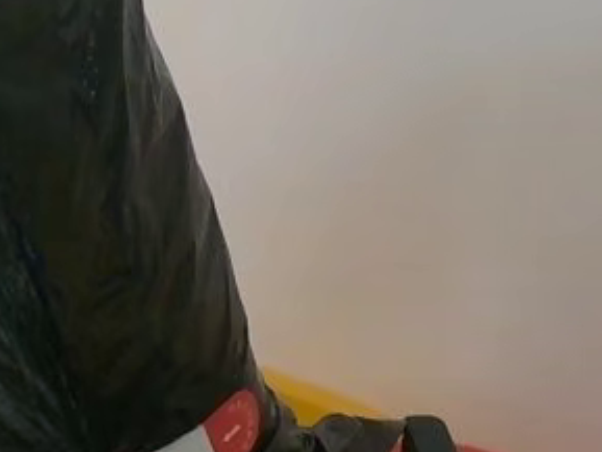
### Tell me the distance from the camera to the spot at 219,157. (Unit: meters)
0.527 metres

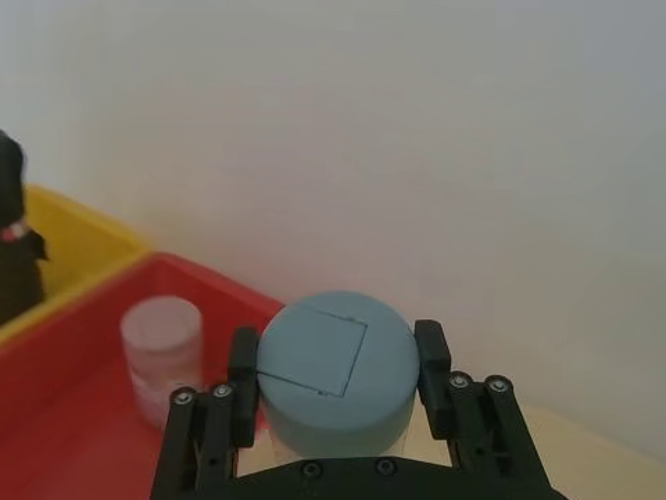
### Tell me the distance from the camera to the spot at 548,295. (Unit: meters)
0.352 metres

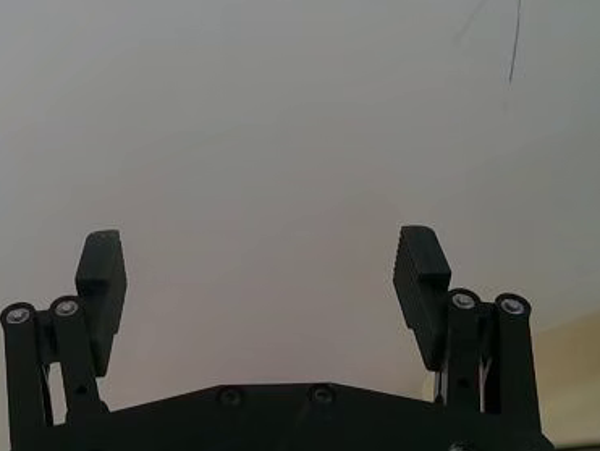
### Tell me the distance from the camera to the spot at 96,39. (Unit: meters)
0.382 metres

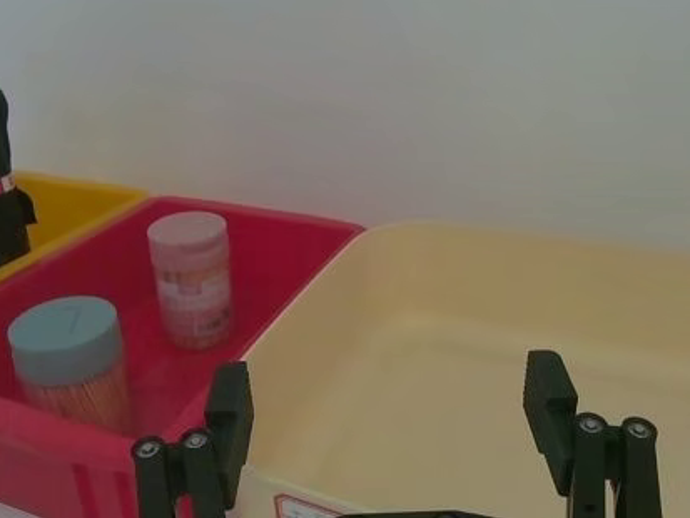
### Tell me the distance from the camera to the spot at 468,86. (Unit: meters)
0.454 metres

